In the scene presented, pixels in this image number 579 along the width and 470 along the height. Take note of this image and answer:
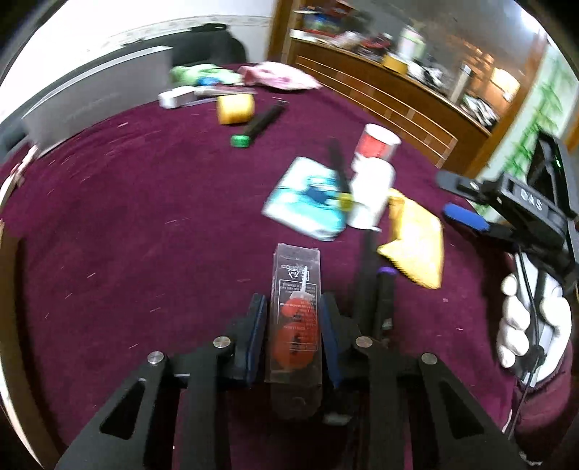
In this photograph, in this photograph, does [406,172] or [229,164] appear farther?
[406,172]

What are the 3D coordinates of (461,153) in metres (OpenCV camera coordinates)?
(0.633, -0.339, 0.586)

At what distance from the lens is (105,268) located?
0.120 meters

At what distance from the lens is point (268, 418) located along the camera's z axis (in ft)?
0.312

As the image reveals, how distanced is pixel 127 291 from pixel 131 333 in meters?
0.029

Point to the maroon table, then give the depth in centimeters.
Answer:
(127, 217), 14.7 centimeters

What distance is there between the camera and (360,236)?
17.8 centimetres

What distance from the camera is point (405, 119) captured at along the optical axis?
682 millimetres

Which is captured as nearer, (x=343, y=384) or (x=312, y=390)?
(x=343, y=384)

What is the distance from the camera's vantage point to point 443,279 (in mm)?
170

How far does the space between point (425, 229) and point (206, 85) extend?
1.339 ft

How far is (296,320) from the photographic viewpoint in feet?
0.333

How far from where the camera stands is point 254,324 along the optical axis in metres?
0.086

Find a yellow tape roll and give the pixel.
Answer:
[234,109]

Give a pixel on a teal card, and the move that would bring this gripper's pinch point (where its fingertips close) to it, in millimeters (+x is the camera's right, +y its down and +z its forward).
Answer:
(304,206), offset (11, -63, 31)

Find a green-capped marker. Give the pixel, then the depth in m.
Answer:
[259,123], 0.235 m

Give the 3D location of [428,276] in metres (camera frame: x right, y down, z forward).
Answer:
(0.112, 0.025, 0.154)

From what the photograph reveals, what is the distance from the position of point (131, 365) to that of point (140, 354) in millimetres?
11

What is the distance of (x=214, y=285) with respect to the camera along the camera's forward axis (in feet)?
0.439

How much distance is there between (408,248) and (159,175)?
0.228 m

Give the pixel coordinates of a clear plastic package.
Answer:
(295, 289)

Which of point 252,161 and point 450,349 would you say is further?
point 252,161

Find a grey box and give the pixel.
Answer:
[98, 98]
